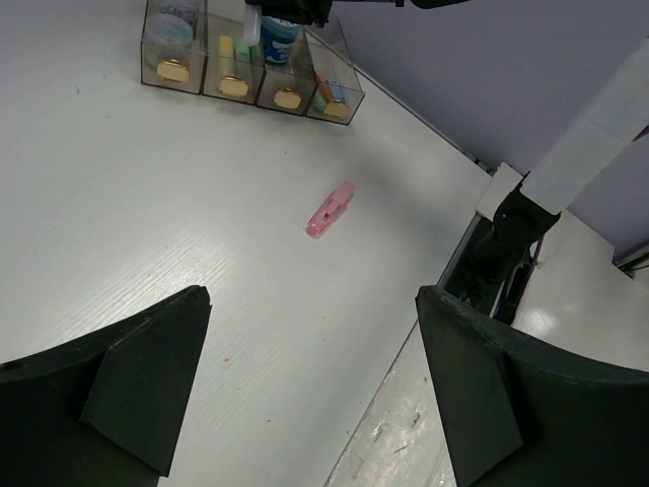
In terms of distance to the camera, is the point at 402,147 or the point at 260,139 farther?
the point at 402,147

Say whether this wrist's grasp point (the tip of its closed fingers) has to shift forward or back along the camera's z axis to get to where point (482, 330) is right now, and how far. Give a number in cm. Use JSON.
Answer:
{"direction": "back", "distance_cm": 5.3}

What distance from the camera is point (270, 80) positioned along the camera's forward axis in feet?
1.839

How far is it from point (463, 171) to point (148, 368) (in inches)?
27.60

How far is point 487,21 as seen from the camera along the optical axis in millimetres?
654

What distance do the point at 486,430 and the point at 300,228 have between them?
0.424m

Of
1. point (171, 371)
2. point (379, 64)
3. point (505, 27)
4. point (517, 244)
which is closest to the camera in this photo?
point (171, 371)

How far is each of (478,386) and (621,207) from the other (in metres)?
0.800

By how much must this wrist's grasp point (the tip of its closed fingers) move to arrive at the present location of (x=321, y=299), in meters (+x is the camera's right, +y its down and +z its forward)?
(0.000, 0.042, 0.307)

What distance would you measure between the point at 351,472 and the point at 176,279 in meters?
0.251

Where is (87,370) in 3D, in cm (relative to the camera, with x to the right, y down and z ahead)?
(-4.7, 2.4, 7.7)

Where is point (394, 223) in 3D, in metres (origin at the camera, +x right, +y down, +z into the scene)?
(0.097, -0.037, 0.572)

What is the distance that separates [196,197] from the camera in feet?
1.525

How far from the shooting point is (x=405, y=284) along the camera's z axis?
51.7 cm

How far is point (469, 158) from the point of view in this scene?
2.506ft

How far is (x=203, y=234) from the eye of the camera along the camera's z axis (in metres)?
0.442

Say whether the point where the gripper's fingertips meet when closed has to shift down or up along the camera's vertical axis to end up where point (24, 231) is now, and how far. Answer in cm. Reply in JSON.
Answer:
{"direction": "up", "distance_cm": 3.2}

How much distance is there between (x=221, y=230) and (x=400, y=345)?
24.5 centimetres

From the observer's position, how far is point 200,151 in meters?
0.505

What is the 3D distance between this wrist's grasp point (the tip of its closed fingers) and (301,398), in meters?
0.271

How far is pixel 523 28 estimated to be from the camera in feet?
2.074

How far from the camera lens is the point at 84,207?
1.330 ft

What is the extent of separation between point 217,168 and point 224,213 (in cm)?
6.9

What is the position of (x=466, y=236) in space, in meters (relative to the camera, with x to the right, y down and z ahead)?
(0.216, -0.019, 0.613)

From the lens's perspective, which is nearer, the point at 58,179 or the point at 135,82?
the point at 58,179

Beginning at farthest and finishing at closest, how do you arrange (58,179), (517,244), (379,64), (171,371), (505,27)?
(379,64)
(505,27)
(517,244)
(58,179)
(171,371)
